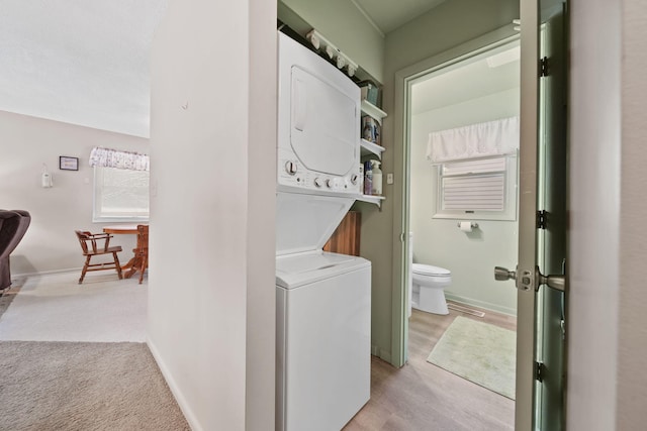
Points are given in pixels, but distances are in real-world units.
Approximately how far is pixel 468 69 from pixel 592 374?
271cm

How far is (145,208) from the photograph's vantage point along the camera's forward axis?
4.90 meters

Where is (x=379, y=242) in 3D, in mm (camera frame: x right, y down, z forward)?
(451, 219, 1911)

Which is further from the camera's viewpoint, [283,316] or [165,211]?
[165,211]

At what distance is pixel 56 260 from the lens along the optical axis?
3.97 m

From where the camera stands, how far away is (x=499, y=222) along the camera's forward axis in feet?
8.91

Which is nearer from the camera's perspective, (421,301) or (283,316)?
(283,316)

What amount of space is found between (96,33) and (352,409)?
3.44 metres

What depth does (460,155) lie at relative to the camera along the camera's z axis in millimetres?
2928

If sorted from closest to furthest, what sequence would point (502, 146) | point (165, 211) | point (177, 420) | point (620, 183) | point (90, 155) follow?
point (620, 183), point (177, 420), point (165, 211), point (502, 146), point (90, 155)

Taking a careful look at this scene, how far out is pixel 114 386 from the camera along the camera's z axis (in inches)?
60.4

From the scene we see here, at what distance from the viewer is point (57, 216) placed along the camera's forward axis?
396 centimetres

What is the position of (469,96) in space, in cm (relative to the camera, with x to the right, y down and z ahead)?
(173, -141, 282)

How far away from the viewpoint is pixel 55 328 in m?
2.23

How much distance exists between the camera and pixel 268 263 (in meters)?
0.88

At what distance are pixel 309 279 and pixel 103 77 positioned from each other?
11.2 feet

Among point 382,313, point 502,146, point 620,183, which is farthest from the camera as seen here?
point 502,146

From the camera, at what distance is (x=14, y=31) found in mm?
2008

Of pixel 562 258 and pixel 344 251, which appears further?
pixel 344 251

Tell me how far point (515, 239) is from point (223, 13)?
315 centimetres

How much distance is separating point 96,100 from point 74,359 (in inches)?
126

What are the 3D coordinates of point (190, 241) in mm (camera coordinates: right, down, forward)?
(-694, 137, 1241)

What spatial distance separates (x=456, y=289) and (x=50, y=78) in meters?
5.38
